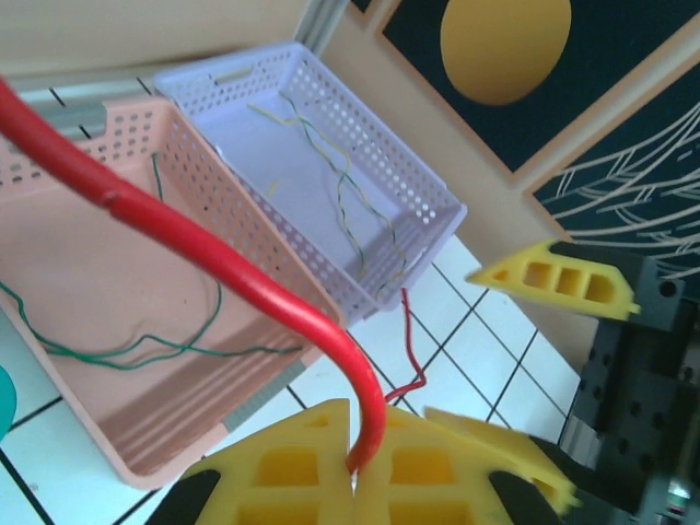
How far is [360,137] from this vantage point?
62.6cm

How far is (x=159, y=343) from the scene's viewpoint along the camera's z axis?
380 millimetres

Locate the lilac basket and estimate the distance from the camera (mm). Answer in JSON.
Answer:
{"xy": [405, 153], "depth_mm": 601}

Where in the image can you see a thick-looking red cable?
(208, 257)

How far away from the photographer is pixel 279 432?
0.250ft

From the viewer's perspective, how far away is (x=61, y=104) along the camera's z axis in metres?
0.461

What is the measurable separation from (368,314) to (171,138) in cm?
27.0

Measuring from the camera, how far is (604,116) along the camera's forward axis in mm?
559

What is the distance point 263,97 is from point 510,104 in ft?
1.169

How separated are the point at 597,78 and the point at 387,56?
31.3 cm

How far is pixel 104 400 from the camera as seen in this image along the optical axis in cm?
33.7

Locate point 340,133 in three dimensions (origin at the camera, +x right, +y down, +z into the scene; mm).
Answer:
(-11, -194, 639)

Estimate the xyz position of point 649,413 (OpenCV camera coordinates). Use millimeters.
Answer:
(117, 58, 167)

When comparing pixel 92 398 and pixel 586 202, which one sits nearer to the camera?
pixel 92 398

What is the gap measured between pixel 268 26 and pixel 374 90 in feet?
0.644

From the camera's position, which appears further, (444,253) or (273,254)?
(444,253)

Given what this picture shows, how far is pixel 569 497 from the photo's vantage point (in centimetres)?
16.2

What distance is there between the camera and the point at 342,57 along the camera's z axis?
2.443 ft

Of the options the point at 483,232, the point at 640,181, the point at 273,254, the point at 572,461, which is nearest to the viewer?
the point at 572,461
